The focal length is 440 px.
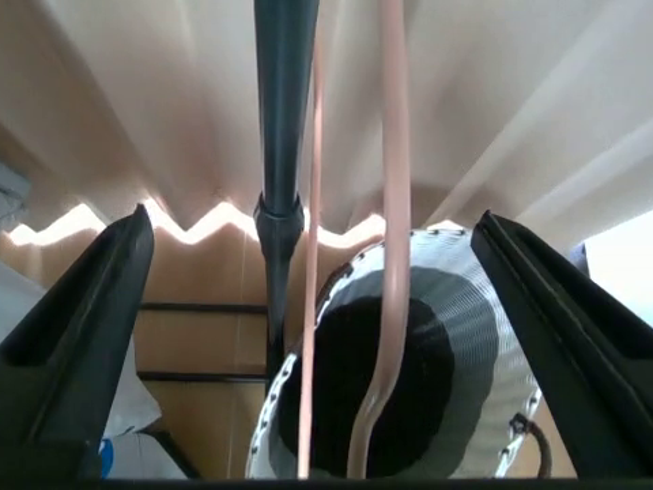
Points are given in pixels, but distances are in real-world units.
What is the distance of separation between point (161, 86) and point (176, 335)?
0.58 m

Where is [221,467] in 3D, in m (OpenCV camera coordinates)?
(-0.216, 0.456, 0.886)

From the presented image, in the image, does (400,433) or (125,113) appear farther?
(400,433)

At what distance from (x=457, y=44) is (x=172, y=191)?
549 mm

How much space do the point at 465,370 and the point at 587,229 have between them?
1.334ft

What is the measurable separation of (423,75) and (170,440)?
0.81 meters

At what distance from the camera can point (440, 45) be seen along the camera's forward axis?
1.571ft

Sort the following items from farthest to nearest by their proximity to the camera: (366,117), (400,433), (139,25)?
(400,433)
(366,117)
(139,25)

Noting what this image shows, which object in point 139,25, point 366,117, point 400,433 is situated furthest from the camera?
point 400,433

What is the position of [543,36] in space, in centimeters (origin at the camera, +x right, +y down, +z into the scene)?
(22.6, -21.9, 48.5)

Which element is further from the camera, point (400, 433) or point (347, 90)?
point (400, 433)

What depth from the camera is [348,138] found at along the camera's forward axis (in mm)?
635

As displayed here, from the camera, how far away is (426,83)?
54.0 centimetres

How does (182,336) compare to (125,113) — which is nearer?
(125,113)

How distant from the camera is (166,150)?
0.67 metres

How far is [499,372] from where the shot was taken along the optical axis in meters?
0.69

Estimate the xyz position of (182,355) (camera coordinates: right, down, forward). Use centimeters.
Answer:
(-30.7, 23.8, 92.3)

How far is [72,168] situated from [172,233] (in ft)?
0.99

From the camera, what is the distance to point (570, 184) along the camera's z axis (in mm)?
840

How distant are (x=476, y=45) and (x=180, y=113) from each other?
0.37 meters

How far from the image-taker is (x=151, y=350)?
3.006ft

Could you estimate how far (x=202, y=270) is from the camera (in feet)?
3.19

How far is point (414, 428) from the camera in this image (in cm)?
84.8
